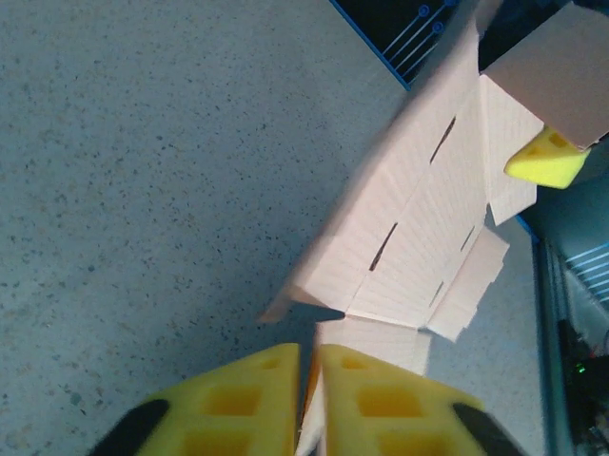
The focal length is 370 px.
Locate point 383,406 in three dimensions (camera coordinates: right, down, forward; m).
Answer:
(0.015, 0.034, 0.070)

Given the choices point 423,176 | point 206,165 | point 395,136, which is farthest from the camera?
point 206,165

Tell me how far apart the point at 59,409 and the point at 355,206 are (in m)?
0.15

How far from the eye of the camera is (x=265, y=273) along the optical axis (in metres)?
0.26

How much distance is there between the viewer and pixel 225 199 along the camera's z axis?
271 mm

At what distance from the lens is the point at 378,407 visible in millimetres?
70

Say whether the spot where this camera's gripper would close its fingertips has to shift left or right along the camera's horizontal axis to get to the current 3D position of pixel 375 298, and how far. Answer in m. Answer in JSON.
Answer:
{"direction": "right", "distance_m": 0.029}

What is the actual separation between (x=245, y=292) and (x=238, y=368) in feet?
0.56

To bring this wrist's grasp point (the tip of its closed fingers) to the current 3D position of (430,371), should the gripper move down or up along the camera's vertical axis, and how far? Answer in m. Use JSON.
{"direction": "down", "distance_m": 0.091}

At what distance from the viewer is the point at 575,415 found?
423 millimetres

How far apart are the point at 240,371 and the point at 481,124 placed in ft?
0.51

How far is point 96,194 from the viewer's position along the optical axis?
0.21m

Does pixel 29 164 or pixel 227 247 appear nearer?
pixel 29 164

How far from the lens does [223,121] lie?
0.31 metres

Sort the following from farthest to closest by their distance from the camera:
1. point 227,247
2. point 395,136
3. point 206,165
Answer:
1. point 206,165
2. point 227,247
3. point 395,136

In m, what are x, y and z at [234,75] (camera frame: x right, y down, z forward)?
(-0.067, -0.147, 0.356)

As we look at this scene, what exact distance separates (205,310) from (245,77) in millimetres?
245

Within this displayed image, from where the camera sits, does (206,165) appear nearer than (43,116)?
No

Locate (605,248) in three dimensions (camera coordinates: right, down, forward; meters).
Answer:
(0.555, 0.039, 0.675)

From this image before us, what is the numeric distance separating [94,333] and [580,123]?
0.22 m

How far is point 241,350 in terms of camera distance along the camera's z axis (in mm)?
222

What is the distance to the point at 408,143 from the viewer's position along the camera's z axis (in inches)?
4.65

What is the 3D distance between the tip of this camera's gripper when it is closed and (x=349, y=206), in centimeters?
4.5

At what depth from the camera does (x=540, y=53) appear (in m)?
0.13

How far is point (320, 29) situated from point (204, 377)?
0.57 meters

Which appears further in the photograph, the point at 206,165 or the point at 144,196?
the point at 206,165

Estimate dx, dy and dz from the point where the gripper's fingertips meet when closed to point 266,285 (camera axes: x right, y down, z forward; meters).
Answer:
(-0.027, 0.006, 0.164)
